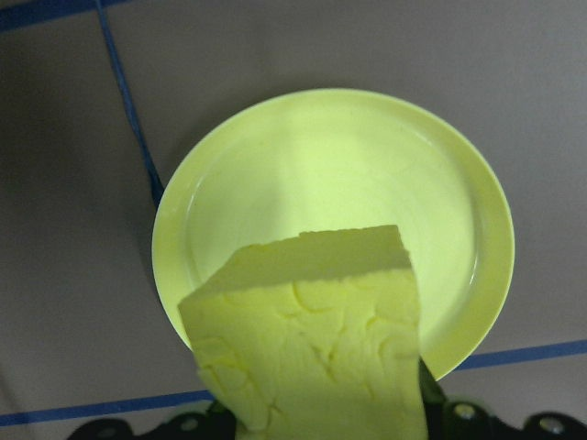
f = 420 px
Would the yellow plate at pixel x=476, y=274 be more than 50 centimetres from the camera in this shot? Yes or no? no
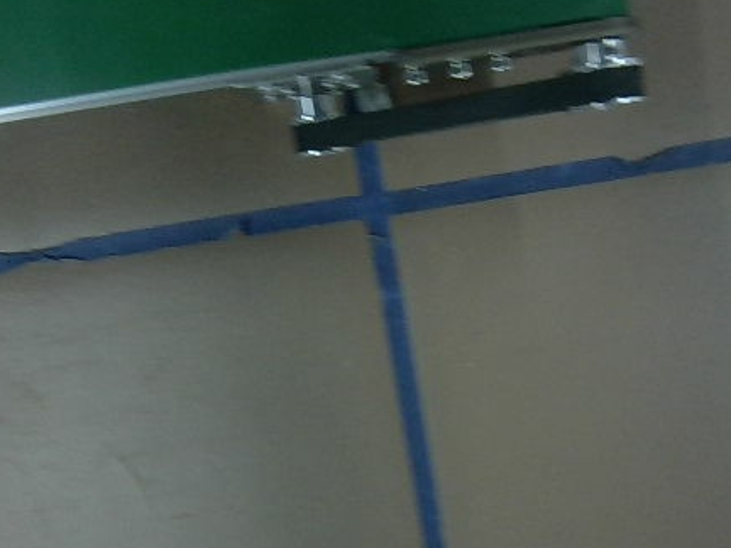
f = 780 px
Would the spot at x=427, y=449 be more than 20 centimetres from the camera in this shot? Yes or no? yes
